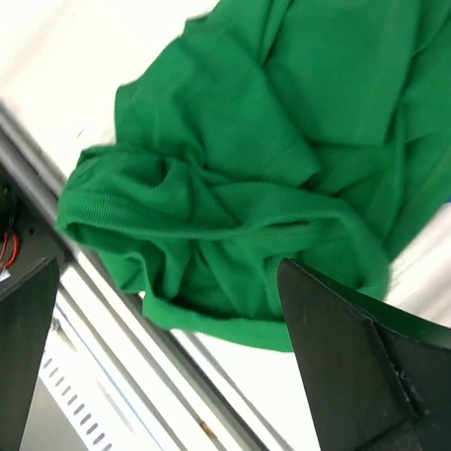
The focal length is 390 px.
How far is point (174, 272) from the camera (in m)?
0.28
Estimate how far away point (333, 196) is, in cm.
26.0
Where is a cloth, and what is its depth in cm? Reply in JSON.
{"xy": [304, 127], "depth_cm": 26.7}
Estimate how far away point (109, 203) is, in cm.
26.8
